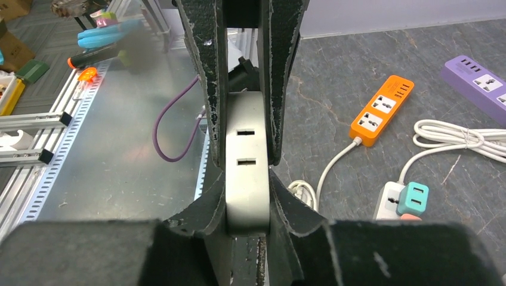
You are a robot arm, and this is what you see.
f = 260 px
Tell me how wide the orange power strip is. (Unit: metres) No need to be exact. Digits only.
0.05
camera to the teal plug distance pls
(Unit: metres) No need to be exact. Digits only.
0.35
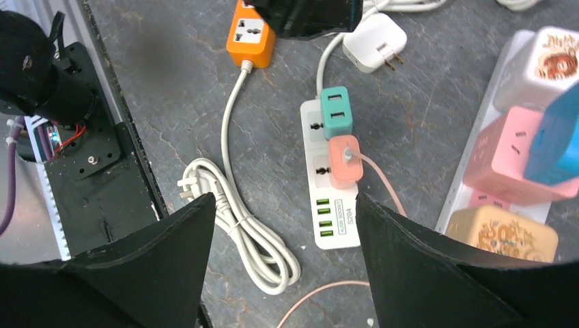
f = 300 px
Tell me how wide the white socket block at pixel <250, 25> is. (Unit: metres) No need to be exact. Digits only.
0.03
camera to the teal plug at pixel <336, 109> distance pls
(Unit: metres) No need to be exact. Digits only.
0.27
